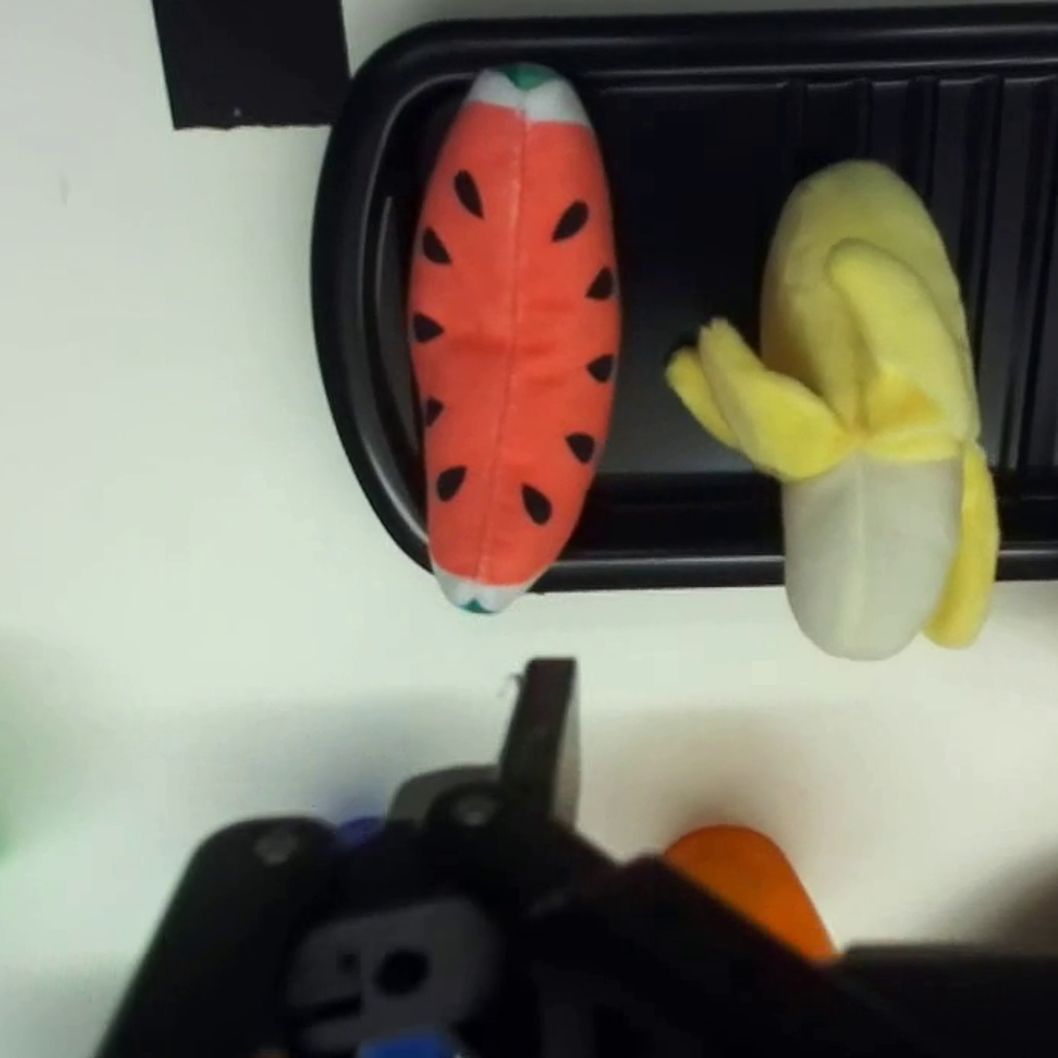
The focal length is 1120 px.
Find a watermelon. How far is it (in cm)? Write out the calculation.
Position in the image: (514, 280)
Edge pixels: (514, 66), (514, 598)
Span in pixels = 598 − 66 = 532 px
Physical span ≈ 13.1 cm
Distance from the camera = focal length × physical span ÷ span in pixels = 1120 × 13.1 ÷ 532 = 27.6 cm
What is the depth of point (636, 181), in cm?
31.1
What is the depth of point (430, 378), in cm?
28.8
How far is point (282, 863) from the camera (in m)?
0.105
